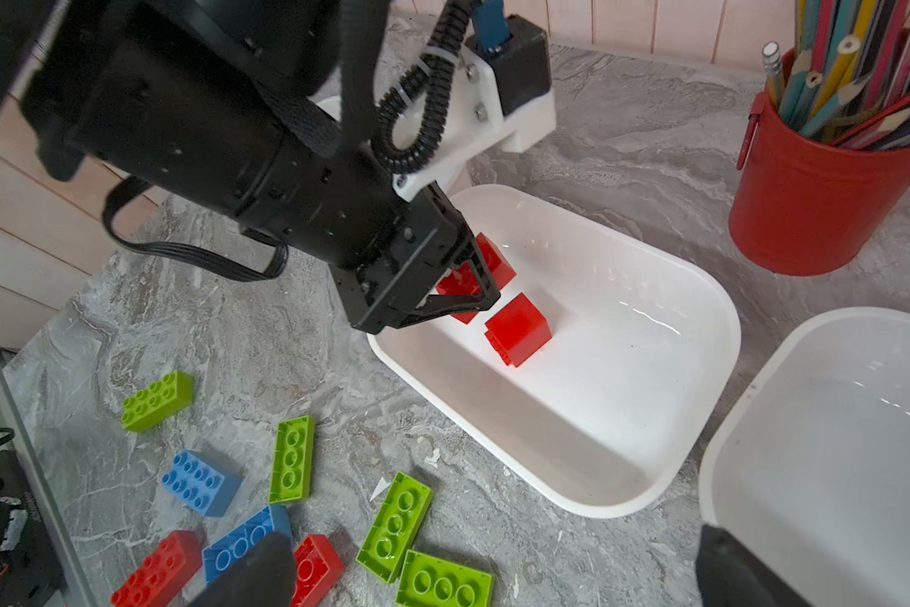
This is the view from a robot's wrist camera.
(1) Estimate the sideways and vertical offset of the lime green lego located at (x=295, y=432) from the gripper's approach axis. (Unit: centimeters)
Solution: left 18.2 cm, then down 16.1 cm
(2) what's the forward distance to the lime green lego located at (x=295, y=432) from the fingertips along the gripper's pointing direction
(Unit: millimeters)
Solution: approx. 223 mm
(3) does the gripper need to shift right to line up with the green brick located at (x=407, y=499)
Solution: no
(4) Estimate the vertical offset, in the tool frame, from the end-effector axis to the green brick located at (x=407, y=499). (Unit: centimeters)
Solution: down 17.0 cm
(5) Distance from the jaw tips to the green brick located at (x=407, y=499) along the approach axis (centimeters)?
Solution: approx. 16.3 cm
